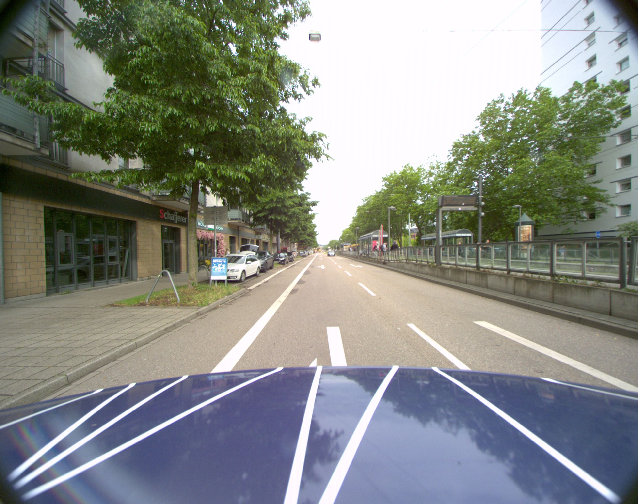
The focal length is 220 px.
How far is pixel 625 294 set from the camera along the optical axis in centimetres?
395

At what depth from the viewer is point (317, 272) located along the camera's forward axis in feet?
55.8

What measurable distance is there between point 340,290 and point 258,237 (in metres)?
24.2

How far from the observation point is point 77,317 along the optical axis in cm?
557

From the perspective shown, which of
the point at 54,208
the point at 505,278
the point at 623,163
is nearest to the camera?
the point at 505,278

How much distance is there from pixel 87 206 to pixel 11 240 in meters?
2.46

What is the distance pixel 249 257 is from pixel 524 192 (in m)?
33.1

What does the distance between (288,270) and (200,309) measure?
13257mm

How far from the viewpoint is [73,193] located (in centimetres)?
798

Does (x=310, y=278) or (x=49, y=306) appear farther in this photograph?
(x=310, y=278)

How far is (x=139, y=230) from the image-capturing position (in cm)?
1111

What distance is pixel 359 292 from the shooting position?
871 centimetres

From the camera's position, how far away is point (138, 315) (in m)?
5.85

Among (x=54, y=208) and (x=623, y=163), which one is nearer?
(x=54, y=208)

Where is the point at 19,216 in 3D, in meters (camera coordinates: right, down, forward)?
(-8.95, -1.13, 6.66)

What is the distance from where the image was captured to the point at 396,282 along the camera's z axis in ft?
35.3

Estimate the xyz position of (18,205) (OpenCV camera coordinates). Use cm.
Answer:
(-896, -144, 665)

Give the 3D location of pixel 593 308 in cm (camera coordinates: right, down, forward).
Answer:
(524, 103, 429)

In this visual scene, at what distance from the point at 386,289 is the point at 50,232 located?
12.4 metres

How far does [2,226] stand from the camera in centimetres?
630

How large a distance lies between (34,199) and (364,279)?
12.8m

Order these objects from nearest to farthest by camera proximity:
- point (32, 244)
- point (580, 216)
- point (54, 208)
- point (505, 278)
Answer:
point (505, 278) < point (32, 244) < point (54, 208) < point (580, 216)

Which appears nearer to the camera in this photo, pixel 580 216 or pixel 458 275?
pixel 458 275
